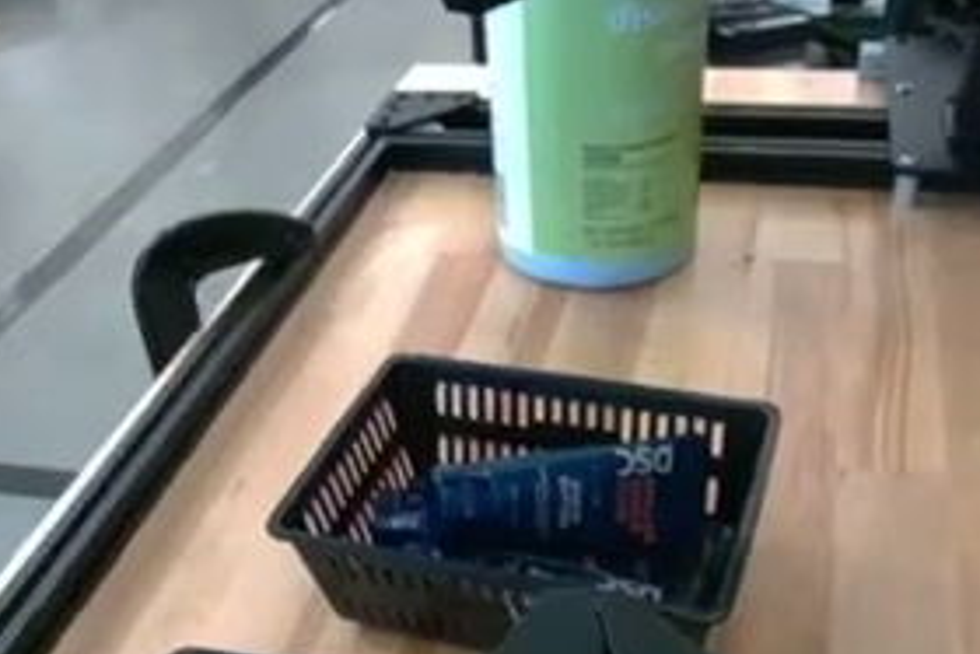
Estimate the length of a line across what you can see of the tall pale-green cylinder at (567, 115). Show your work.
Physical size ~ 9.8 cm
Opposite edges: (495, 115), (698, 115)
Size in the image = 698 - 495 = 203 px
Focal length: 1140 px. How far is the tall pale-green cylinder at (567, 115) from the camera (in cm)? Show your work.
Distance from the camera = focal length * physical size / size in the image = 1140 * 9.8 / 203 = 55.0 cm
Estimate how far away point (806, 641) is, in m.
0.39
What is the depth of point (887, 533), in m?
0.43
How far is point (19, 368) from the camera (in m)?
2.25
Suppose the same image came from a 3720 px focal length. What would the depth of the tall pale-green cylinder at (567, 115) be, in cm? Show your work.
Distance from the camera = focal length * physical size / size in the image = 3720 * 9.8 / 203 = 179.6 cm
